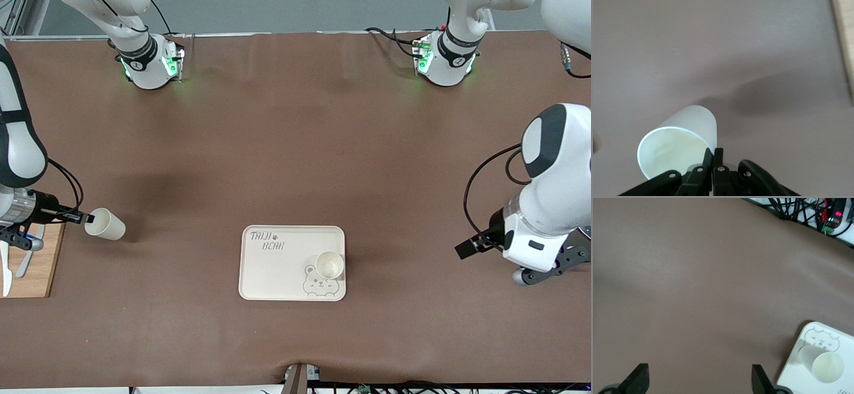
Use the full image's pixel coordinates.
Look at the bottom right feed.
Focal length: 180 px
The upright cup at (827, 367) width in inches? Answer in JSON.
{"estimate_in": 2.5}

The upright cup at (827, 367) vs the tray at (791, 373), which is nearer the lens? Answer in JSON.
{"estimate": "upright cup"}

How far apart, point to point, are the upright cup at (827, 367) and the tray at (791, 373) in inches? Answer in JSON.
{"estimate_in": 4.2}

